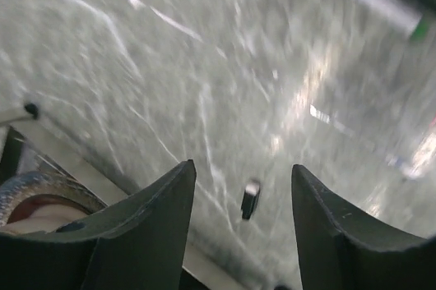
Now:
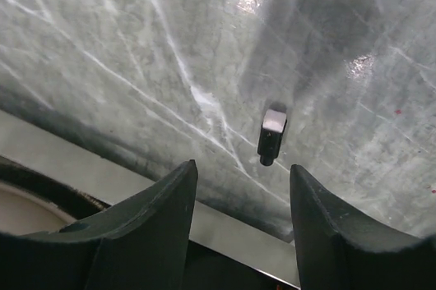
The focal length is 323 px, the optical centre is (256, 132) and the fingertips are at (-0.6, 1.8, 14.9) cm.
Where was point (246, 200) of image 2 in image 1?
[229, 257]
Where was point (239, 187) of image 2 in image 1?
[227, 244]
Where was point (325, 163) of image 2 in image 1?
[281, 225]
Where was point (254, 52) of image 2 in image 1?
[247, 147]
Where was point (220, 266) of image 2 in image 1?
out of view
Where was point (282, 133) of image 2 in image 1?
[255, 196]
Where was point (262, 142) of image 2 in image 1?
[244, 201]
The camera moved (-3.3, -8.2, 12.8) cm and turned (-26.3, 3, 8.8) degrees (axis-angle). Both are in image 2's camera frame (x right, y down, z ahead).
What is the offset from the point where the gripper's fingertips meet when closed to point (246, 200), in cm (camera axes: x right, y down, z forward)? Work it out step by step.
Same point in image 1: (229, 257)
Lens distortion: small
Corrected for the turn = (229, 257) rotated by (26.3, -3, -8.8) degrees = (221, 107)
Parallax in y = 107 - 200 = -93 px
Pixels from centre = 107 - 132 = -25 px
Depth = (focal length * move down - pixels from centre * move ahead) / parallax = (323 * (-8.2) - (-25) * 12.8) / (-93) = (-2648.6 - (-320)) / (-93) = -2328.6 / (-93) = 25.0 cm
Right of the camera = (x - centre x) * depth / focal length = (246 - 256) * 25.0 / 323 = -0.8 cm
Down from the camera = (y - centre y) * depth / focal length = (200 - 132) * 25.0 / 323 = 5.3 cm
From the fingertips = (right, down, depth) - fingertips = (-0.8, 5.3, 25.0) - (-0.6, 1.8, 14.9) = (-0.2, 3.5, 10.1) cm
Would closing now pinch that exact spot? no
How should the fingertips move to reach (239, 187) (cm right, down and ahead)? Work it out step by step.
Same point in image 1: (227, 244)
Lens distortion: small
Corrected for the turn = (227, 244) rotated by (26.3, -3, -8.8) degrees = (217, 96)
Parallax in y = 96 - 187 = -91 px
Pixels from centre = 96 - 132 = -36 px
Depth = (focal length * move down - pixels from centre * move ahead) / parallax = (323 * (-8.2) - (-36) * 12.8) / (-91) = (-2648.6 - (-460.8)) / (-91) = -2187.8 / (-91) = 24.0 cm
Right of the camera = (x - centre x) * depth / focal length = (239 - 256) * 24.0 / 323 = -1.3 cm
Down from the camera = (y - centre y) * depth / focal length = (187 - 132) * 24.0 / 323 = 4.1 cm
From the fingertips = (right, down, depth) - fingertips = (-1.3, 4.1, 24.0) - (-0.6, 1.8, 14.9) = (-0.7, 2.3, 9.1) cm
Would closing now pinch that exact spot? no
